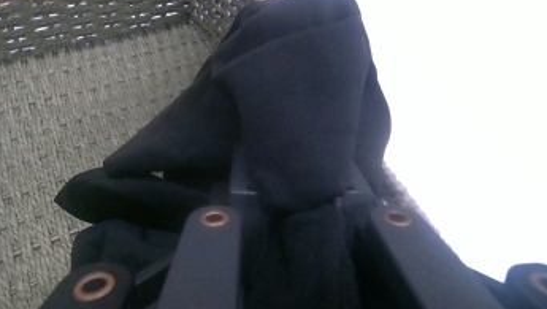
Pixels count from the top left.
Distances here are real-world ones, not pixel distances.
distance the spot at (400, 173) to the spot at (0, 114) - 0.356 meters.
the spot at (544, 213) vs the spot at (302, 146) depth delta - 0.259 meters.
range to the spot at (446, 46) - 0.451 meters.
